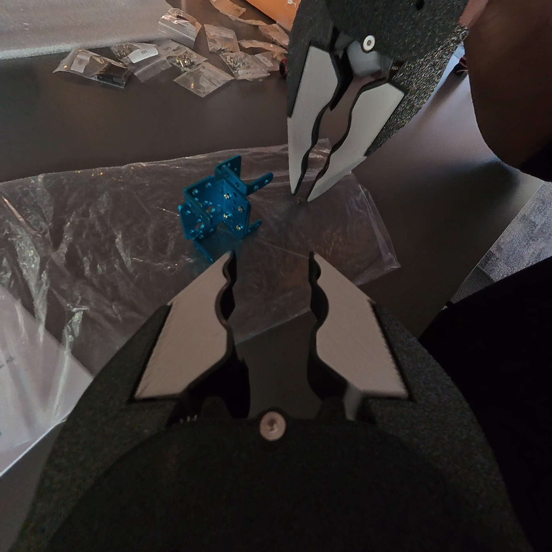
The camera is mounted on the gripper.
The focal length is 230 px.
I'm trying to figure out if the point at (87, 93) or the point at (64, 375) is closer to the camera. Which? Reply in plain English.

The point at (64, 375) is closest.

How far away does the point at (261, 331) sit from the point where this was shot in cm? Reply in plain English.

I'd say 17.0 cm.

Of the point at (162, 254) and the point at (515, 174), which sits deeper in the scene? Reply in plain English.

The farther one is the point at (515, 174).

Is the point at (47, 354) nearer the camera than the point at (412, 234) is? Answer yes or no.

yes

